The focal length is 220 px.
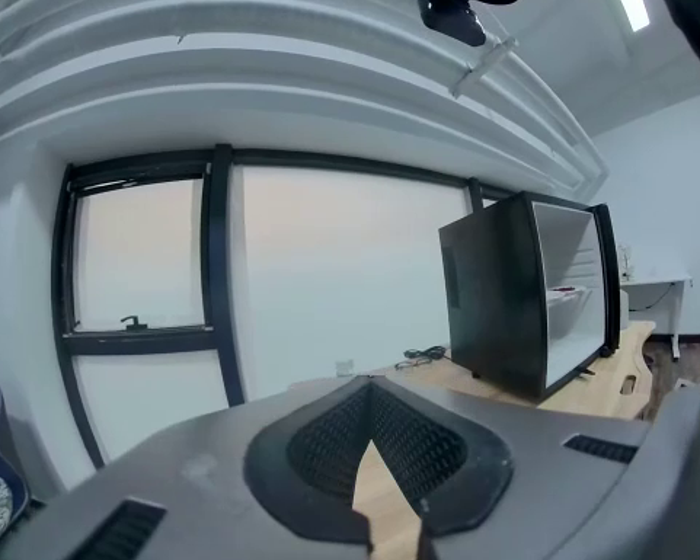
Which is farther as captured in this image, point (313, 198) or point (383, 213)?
point (383, 213)

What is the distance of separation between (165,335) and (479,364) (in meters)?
1.185

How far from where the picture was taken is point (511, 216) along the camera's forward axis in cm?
40.1

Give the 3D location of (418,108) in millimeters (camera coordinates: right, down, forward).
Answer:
(366, -948, 981)

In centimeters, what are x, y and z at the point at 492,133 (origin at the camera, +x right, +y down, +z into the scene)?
(97.1, -101.1, 115.4)

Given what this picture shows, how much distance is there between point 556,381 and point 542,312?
0.193m

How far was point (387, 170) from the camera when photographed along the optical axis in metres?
1.216

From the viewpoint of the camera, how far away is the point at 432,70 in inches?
27.90

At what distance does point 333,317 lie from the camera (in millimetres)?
1085

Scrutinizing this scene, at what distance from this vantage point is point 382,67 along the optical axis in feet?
2.428

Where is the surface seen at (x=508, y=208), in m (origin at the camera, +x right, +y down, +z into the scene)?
(0.353, -0.158, 0.406)

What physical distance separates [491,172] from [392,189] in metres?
0.833

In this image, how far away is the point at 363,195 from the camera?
118.5 centimetres

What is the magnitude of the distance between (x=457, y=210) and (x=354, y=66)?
1.118 metres

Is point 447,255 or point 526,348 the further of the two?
point 447,255

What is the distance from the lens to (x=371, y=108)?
2.916ft

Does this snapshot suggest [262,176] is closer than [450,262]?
No

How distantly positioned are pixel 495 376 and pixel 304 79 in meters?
1.343

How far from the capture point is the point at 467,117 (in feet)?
3.382

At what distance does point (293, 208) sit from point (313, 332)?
621 millimetres

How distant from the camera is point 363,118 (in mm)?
869

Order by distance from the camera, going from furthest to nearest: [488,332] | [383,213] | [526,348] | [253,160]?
[383,213], [253,160], [488,332], [526,348]

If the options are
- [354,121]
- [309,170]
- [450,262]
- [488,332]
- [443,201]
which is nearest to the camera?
[488,332]
